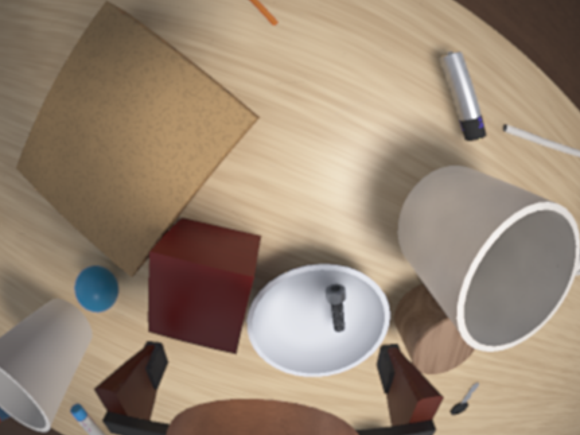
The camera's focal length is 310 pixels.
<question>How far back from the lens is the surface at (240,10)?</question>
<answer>140 mm</answer>
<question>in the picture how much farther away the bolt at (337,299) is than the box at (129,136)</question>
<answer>37 mm</answer>
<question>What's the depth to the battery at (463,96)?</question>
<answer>143 mm</answer>
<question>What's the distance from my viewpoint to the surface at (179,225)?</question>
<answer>165 mm</answer>
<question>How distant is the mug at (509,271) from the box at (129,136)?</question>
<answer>223 mm</answer>
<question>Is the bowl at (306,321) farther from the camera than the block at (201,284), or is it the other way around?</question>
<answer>The bowl</answer>
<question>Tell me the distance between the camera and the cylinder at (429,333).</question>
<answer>156 mm</answer>
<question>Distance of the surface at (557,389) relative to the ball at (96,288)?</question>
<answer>511 mm</answer>
